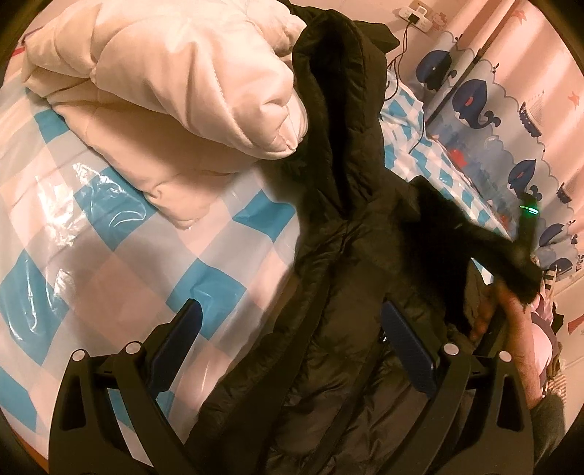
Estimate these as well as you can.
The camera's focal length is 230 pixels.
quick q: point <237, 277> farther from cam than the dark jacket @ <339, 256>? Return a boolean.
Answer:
false
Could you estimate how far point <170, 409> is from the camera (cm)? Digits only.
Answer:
11.7
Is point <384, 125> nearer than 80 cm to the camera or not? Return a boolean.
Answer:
true
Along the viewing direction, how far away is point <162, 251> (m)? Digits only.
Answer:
0.163
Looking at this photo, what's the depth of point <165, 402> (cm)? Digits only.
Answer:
11.7
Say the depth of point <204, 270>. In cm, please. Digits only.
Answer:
19.0
